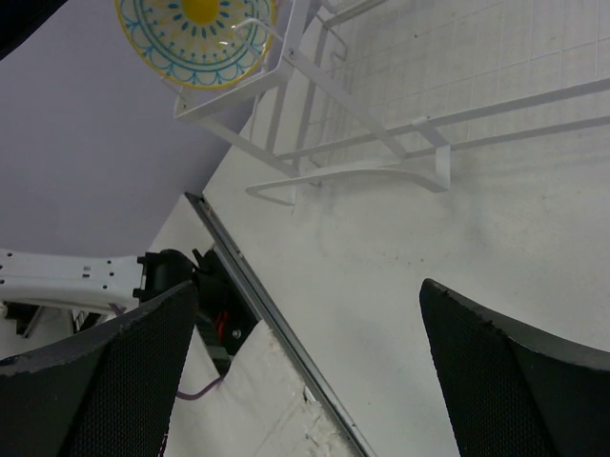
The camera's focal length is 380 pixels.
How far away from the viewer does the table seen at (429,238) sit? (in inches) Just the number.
16.4
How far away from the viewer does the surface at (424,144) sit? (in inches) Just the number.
17.9
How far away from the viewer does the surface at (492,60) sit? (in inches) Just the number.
16.8
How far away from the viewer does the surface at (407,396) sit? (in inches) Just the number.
15.1
